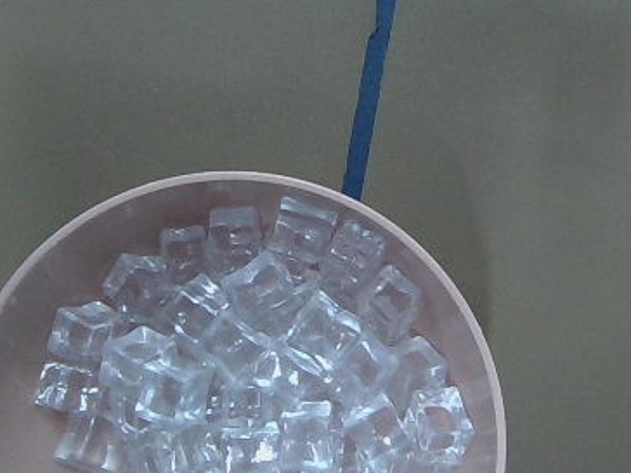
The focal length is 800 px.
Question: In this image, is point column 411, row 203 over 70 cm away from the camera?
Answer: No.

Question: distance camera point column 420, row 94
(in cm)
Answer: 38.7 cm.

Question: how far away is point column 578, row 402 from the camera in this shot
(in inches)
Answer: 15.4 in.

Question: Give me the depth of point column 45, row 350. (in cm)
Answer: 34.7 cm.

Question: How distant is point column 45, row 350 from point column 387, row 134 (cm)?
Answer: 18.2 cm.

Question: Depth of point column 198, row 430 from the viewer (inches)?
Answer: 13.5 in.

